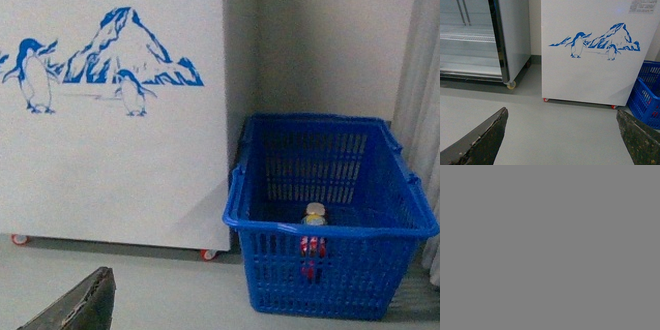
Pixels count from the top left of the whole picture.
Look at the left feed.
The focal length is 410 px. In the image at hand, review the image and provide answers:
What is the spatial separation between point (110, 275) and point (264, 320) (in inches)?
28.84

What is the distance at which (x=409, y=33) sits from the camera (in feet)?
3.351

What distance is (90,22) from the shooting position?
2.254 ft

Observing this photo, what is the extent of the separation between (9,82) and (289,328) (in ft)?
2.213

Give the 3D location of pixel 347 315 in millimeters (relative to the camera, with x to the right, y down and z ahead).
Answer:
(244, 288, 759)

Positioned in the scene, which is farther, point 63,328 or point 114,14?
point 114,14

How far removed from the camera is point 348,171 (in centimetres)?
103.4

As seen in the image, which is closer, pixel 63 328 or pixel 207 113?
pixel 63 328

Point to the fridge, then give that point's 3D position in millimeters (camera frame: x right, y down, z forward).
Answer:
[80,72], at (-238, -157, 730)

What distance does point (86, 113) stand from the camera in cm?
76.4

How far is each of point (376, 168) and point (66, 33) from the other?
68.7cm

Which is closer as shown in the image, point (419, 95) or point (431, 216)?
point (431, 216)

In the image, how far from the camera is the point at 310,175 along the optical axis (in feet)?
3.458

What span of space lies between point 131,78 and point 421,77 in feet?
2.119

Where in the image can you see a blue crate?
(328, 233)

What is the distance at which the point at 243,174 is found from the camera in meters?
0.775

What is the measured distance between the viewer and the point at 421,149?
2.919 feet

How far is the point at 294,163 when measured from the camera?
104.9cm

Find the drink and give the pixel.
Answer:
[314,216]

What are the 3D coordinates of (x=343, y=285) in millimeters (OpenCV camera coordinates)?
(225, 219, 726)
